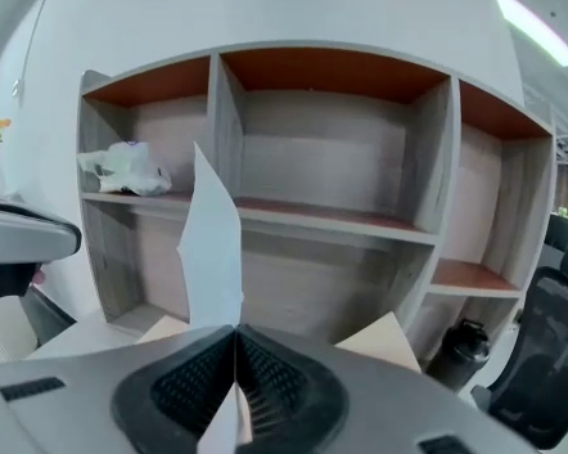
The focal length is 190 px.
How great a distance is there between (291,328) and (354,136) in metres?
0.423

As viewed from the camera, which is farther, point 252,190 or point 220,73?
point 252,190

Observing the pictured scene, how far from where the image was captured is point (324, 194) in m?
0.358

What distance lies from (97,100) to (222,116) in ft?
1.045

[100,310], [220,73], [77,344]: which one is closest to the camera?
[220,73]

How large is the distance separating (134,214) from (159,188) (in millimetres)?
191

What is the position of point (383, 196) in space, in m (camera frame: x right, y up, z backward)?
(0.184, 0.056, -0.350)

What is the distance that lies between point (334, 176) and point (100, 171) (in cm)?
45.7

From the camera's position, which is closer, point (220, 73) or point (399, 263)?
point (220, 73)

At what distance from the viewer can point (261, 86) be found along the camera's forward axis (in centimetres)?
30.3

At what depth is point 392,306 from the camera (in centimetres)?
30.7

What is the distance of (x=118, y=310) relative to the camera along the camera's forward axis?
1.258 feet

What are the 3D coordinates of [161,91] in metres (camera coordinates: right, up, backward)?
(-0.226, 0.270, -0.286)

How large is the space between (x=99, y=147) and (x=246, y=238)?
0.384m

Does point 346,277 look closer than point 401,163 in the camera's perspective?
No

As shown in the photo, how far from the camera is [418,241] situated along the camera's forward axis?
0.759ft

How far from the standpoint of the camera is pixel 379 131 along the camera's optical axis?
12.72 inches

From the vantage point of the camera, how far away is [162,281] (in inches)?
17.41

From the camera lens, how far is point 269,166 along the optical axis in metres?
0.353

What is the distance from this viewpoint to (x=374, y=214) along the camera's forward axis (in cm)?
34.3

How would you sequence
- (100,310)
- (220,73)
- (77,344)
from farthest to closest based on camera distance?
(100,310)
(77,344)
(220,73)

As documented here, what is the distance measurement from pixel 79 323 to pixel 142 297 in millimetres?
201

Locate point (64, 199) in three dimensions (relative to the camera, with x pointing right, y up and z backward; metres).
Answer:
(-0.780, 0.108, -0.427)
